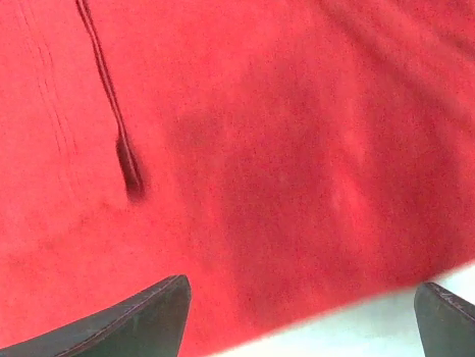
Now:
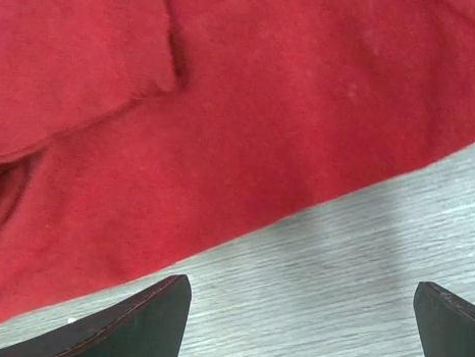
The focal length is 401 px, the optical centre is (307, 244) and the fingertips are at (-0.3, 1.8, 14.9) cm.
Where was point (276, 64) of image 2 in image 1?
[243, 172]
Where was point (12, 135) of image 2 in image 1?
out of view
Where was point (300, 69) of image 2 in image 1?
[271, 174]
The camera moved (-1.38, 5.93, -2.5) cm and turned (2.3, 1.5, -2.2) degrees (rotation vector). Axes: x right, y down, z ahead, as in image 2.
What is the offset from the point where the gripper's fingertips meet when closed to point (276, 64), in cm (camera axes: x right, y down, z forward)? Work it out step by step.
Match in image 1: (243, 172)
Lens distortion: small
Without the rotation = (243, 172) rotated by (-2.3, -1.5, 2.2) degrees = (235, 186)
Parallax in y = 186 - 64 = 122 px
Pixels from centre = 186 - 244 = -58 px
Depth = (focal length * move down - pixels from centre * move ahead) / parallax = (401 * 5.93 - (-58) * (-2.5)) / 122 = (2377.93 - 145) / 122 = 2232.93 / 122 = 18.3 cm
Right of the camera = (x - centre x) * depth / focal length = (276 - 307) * 18.3 / 401 = -1.4 cm
Down from the camera = (y - centre y) * depth / focal length = (64 - 244) * 18.3 / 401 = -8.2 cm
From the fingertips = (right, down, depth) - fingertips = (-1.4, -8.2, 18.3) - (-0.3, 1.8, 14.9) = (-1.1, -10.0, 3.4) cm
Between the fingers? no
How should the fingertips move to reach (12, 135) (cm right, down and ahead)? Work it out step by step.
Match in image 1: out of view, so can't triangulate
Depth ~ 17.9 cm
Right of the camera ~ -13.4 cm
Down from the camera ~ -4.9 cm
From the fingertips = (right, down, depth) - fingertips = (-13.4, -4.9, 17.9) - (-0.3, 1.8, 14.9) = (-13.1, -6.7, 3.0) cm
Between the fingers? no
